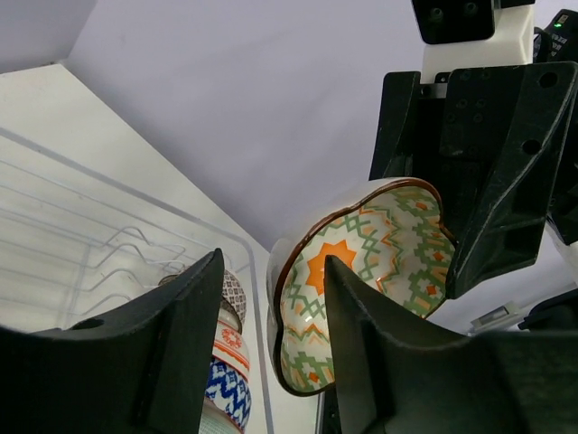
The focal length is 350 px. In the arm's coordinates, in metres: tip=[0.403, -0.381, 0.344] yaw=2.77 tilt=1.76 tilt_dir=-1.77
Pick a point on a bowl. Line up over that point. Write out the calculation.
Bowl: pixel (228, 392)
Going straight down, the gripper lands at: (273, 261)
Offset right in the picture ≈ 0.114 m (measured in the arm's xy plane; from this camera angle, the point appears left of the landing spot)
Offset up in the picture ≈ 0.060 m (measured in the arm's xy plane; from this camera angle, the point appears below the landing spot)
Picture right, in the arm's axes = (cos(yaw), sin(yaw)) = (cos(2.77), sin(2.77)) = (-0.932, 0.363)
Picture up, in the arm's axes = (-sin(yaw), cos(yaw)) = (-0.363, -0.932)
Move = offset right × picture right + offset up × picture up = 0.114 × (-0.932, 0.363) + 0.060 × (-0.363, -0.932) = (-0.128, -0.015) m
Target = tip + move = (0.403, -0.381) + (-0.128, -0.015) = (0.275, -0.396) m
Length of the move = √((-0.128)² + (-0.015)²) = 0.129 m
Lined up before moving (within 0.02 m)? 0.129 ≥ 0.02, so no
